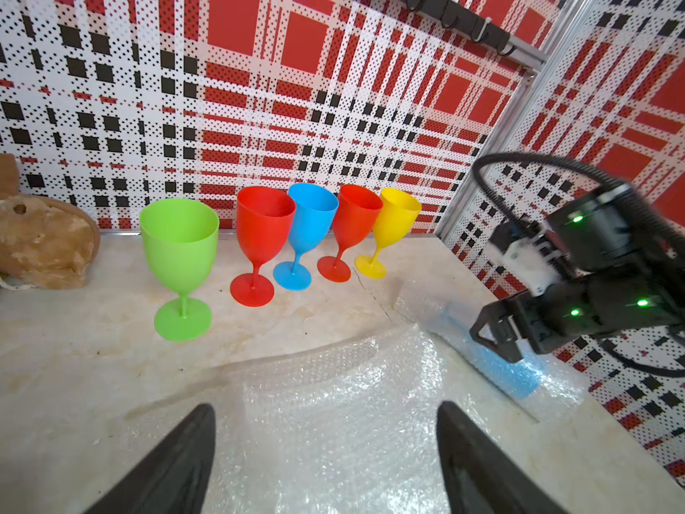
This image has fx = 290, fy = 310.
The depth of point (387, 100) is 60.4 cm.
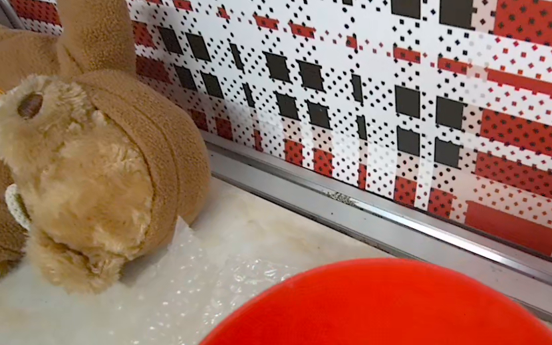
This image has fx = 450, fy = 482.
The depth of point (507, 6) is 22.3 cm.
